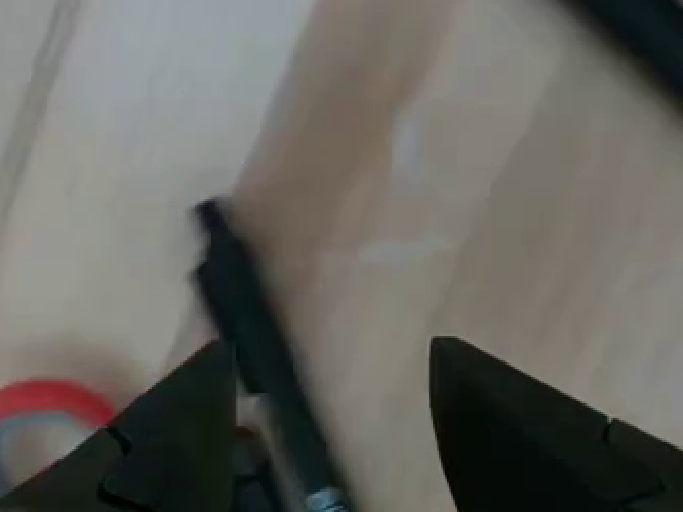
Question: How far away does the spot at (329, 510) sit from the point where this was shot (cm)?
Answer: 14.4 centimeters

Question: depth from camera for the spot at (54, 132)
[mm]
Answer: 129 millimeters

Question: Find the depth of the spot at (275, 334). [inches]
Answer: 5.4 inches

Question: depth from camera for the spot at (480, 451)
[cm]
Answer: 8.7 centimeters

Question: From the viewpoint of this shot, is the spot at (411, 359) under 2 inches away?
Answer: No

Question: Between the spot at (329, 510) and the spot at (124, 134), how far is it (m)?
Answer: 0.091 meters

